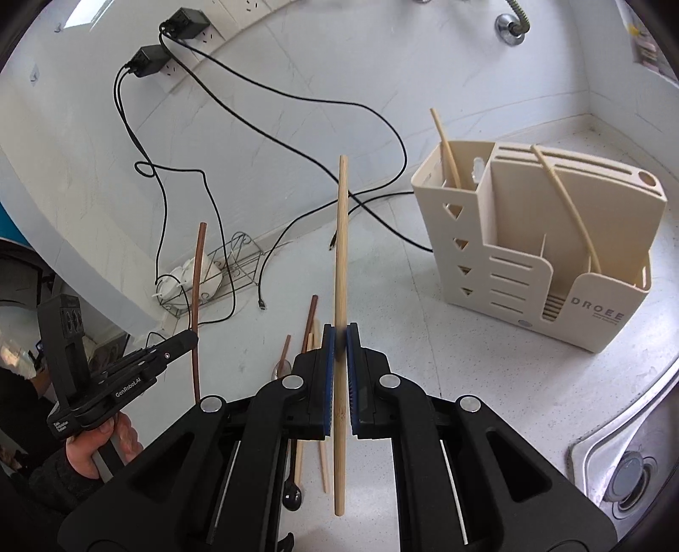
From this vantage point, how far off is the surface at (450, 208)? No need to be exact. Answer in a sentence. Answer: Measured from the camera, the surface at (450, 208) is 0.18m away.
Distance from camera to the surface at (240, 139) minus distance to the surface at (315, 384): what is it? No need to be exact. Answer in a sentence. Answer: How much farther the surface at (240, 139) is than the surface at (315, 384) from the camera: 0.32m.
Measure how far the surface at (315, 384) and the surface at (390, 487) are from each other. No need to be exact. Answer in a sentence. Answer: The direct distance between the surface at (315, 384) and the surface at (390, 487) works out to 0.21m.
Which is the closer of the two, the surface at (298, 109) or the surface at (400, 207)? Answer in a sentence. Answer: Between the surface at (298, 109) and the surface at (400, 207), the lens is nearest to the surface at (298, 109).
Where along the depth axis is the surface at (467, 335), counting from the camera? No need to be exact. Answer in a sentence. Answer: From the lens, the surface at (467, 335) is about 0.25m away.
What's the camera's distance to the surface at (390, 487)? No need to be exact. Answer in a sentence. Answer: In camera coordinates, the surface at (390, 487) has a depth of 0.19m.
